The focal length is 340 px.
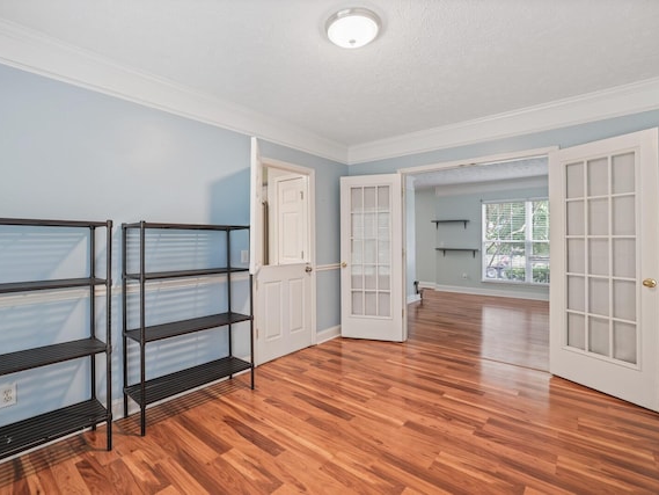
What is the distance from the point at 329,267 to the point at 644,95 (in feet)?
11.1

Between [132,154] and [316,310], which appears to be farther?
[316,310]

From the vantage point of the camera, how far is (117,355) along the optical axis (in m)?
2.45

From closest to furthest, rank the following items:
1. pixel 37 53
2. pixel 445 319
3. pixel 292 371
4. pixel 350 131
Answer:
pixel 37 53 → pixel 292 371 → pixel 350 131 → pixel 445 319

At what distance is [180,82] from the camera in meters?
2.69

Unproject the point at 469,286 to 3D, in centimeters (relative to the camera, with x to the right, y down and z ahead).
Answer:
(333, 94, 813)

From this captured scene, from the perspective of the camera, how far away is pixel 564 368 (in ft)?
10.1

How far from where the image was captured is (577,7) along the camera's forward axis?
1870mm

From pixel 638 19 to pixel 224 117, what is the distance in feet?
9.71

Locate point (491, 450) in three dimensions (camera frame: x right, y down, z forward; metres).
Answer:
(0.97, 1.21, 2.04)

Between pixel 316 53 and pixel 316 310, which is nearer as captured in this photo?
pixel 316 53

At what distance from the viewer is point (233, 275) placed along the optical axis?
10.5 ft

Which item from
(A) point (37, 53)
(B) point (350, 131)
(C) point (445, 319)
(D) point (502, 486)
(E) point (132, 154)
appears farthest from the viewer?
(C) point (445, 319)

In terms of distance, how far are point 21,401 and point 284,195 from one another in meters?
3.23

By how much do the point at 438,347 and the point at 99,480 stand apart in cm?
337

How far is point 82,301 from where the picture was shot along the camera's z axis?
226cm

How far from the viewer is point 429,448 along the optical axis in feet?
6.80

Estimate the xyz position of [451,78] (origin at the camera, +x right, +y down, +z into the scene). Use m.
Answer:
(0.95, -1.32, 2.67)

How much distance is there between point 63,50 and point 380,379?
339 centimetres

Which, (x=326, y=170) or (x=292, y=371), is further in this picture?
(x=326, y=170)

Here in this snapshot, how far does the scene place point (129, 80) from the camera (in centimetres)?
247

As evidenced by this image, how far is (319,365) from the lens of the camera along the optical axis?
345 centimetres

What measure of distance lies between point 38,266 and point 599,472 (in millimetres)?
3435
